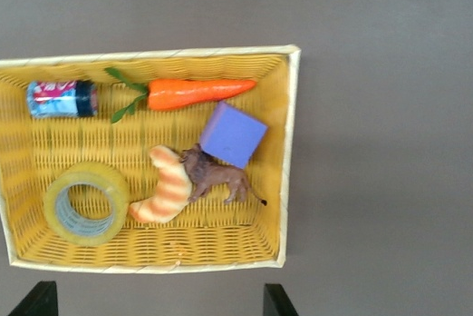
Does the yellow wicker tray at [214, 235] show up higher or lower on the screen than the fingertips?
Higher
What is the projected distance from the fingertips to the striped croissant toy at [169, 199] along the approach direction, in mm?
324 mm
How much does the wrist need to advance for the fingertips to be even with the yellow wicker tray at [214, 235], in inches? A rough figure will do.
14 in
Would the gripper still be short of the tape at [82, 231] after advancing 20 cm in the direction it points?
Yes
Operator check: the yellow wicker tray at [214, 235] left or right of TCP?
Right
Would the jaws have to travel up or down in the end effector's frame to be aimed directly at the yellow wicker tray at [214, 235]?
Down
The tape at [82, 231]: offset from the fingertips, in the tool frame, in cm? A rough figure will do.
13 cm to the left; 7 cm down; 33 cm forward
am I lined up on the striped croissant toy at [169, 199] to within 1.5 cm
No
